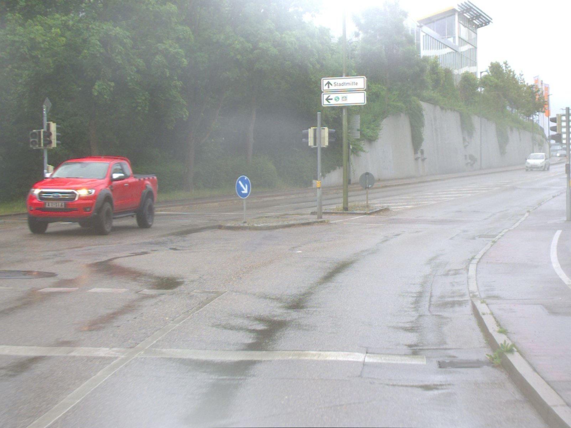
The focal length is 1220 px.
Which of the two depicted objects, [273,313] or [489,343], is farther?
[273,313]

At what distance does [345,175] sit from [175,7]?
23.4m

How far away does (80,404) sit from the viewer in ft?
28.3

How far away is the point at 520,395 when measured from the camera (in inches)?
359

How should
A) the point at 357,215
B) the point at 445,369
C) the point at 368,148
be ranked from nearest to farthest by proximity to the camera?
the point at 445,369 → the point at 357,215 → the point at 368,148

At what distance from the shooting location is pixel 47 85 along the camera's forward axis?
1816 inches

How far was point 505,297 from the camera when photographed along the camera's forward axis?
54.6 feet

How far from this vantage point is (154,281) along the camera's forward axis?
18.8 meters

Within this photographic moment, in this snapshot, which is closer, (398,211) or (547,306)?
(547,306)

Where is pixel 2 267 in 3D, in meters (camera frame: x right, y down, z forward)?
(-4.91, 0.92, 21.31)

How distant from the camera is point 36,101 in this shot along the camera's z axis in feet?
155

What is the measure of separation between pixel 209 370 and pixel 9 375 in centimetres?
162

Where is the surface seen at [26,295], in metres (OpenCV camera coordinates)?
(-3.51, 1.10, 16.63)

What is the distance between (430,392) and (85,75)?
124 feet

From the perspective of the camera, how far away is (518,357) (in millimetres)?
10239

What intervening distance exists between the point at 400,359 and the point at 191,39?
36320 mm

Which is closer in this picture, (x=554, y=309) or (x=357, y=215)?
(x=554, y=309)

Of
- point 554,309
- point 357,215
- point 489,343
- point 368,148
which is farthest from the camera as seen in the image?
point 368,148

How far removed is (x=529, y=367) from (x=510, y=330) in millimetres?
2408

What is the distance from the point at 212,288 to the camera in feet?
58.3

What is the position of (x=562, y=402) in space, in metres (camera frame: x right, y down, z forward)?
(1.85, 1.25, 8.14)

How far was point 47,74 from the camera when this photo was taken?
1819 inches

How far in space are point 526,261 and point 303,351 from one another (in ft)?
39.1
